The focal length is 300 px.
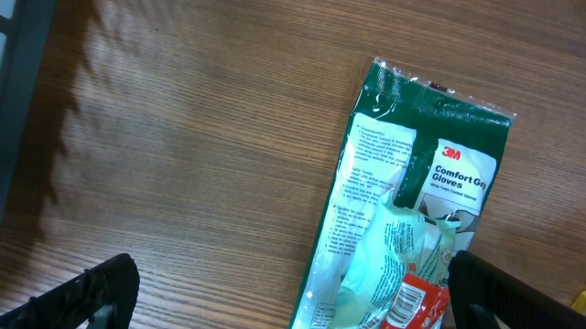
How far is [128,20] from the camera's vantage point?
0.24m

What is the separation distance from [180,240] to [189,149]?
3.00 inches

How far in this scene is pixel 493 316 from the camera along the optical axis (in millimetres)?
74

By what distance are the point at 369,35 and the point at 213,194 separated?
0.613ft

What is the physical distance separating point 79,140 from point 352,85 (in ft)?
0.75

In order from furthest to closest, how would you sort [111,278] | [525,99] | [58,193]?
[525,99] > [58,193] > [111,278]

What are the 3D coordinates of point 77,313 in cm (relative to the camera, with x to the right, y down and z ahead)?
(-5.0, 3.4, 6.8)

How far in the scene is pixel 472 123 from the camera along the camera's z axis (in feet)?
0.82

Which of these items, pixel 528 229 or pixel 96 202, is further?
pixel 528 229

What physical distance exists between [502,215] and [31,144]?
40.2 centimetres

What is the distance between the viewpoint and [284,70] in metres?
0.25

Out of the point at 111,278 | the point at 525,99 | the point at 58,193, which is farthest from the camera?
the point at 525,99

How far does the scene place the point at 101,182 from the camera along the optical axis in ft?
0.79

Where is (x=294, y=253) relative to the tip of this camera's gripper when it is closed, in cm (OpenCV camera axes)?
(0.1, 4.1, 15.6)

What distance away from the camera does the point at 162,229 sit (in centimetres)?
24.4

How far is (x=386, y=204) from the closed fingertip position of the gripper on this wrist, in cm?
14.8

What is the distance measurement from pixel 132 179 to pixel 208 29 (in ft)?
0.45

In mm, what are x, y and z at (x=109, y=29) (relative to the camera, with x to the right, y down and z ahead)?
(-149, -110, 237)

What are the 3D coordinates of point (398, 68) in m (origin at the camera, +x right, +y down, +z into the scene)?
(0.089, -0.083, 0.253)

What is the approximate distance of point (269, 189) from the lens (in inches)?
9.77

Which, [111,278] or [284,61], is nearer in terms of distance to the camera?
[111,278]

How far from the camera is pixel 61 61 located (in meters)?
0.24

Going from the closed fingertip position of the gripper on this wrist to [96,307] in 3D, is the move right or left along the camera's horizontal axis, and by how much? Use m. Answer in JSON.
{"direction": "left", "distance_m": 0.049}

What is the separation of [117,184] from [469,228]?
0.29m

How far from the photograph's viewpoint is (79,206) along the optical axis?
24.0cm

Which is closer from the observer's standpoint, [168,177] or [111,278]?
[111,278]

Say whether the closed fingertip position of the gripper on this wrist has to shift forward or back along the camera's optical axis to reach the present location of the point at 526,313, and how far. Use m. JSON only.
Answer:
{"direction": "back", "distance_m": 0.031}
